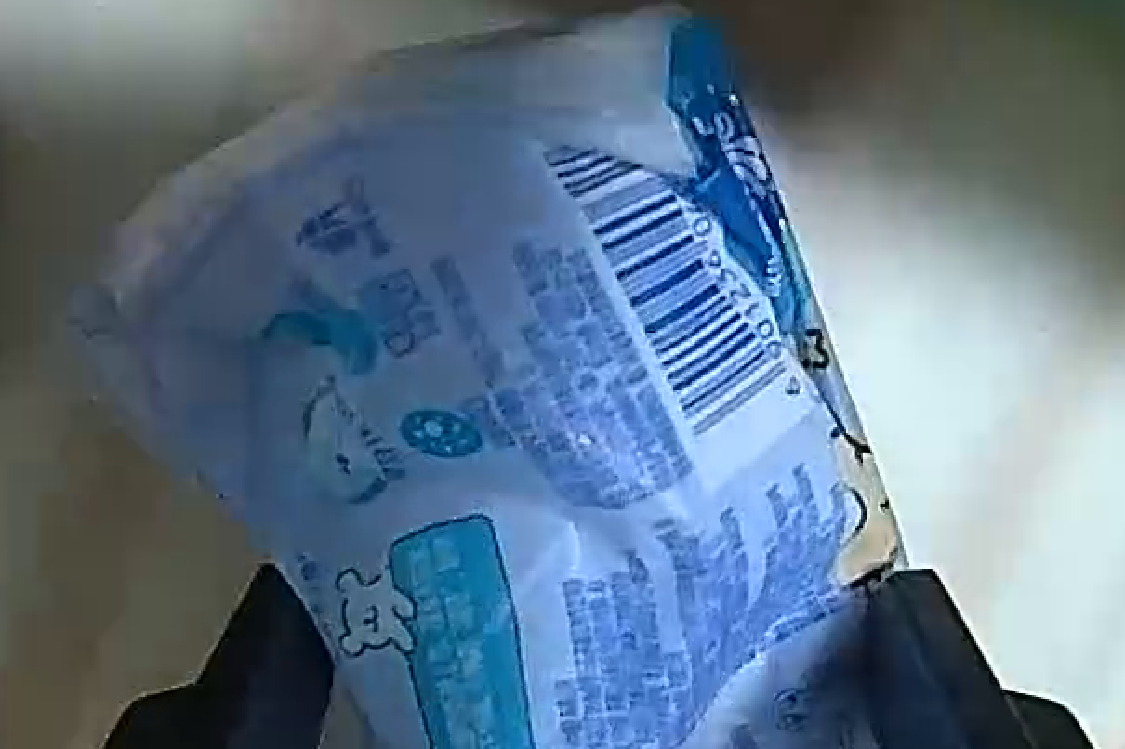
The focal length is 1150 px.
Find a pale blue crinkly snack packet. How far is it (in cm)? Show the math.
Pixel: (549, 487)
Endpoints: (312, 616), (831, 357)
Size in the image = sqrt((831 - 312)^2 + (616 - 357)^2) = 580 px
Real size: about 5.2 cm
Distance from the camera = focal length * real size / size in the image = 1150 * 5.2 / 580 = 10.3 cm
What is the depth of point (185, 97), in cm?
12.6
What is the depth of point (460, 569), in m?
0.095
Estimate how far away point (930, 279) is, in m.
0.133
